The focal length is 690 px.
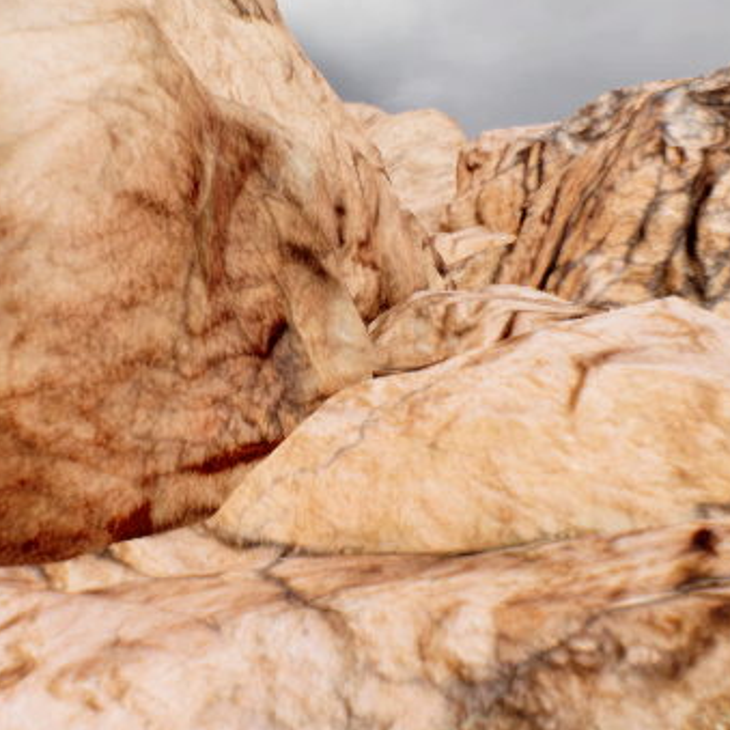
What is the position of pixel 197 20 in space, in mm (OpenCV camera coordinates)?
(-3701, -7569, 13856)

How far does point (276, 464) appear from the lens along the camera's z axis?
9.99 m

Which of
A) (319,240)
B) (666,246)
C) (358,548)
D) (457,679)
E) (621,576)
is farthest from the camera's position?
(666,246)

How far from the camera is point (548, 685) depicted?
16.9ft

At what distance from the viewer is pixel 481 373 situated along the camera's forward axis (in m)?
9.92

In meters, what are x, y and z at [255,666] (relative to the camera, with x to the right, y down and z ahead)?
(-1.00, 2.57, 6.52)

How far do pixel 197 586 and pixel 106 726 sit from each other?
6.45ft

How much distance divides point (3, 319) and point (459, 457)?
564 cm

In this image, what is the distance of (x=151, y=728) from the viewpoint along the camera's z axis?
606cm

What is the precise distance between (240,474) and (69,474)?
240 cm

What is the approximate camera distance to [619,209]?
23.2 m

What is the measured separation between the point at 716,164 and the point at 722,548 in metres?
17.8

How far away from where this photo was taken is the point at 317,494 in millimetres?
9464

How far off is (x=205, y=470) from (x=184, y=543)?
3.10ft

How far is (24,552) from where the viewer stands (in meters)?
8.57

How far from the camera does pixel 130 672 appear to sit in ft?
21.5

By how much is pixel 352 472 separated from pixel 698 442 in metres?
4.11

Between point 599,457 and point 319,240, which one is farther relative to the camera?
point 319,240

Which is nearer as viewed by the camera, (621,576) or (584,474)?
(621,576)

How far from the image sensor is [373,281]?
49.8ft

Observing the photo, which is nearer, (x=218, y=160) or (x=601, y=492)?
(x=601, y=492)

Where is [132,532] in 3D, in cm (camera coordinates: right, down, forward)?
(-304, 210, 917)

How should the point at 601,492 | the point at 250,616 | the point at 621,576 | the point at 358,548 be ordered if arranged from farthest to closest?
the point at 358,548, the point at 601,492, the point at 250,616, the point at 621,576
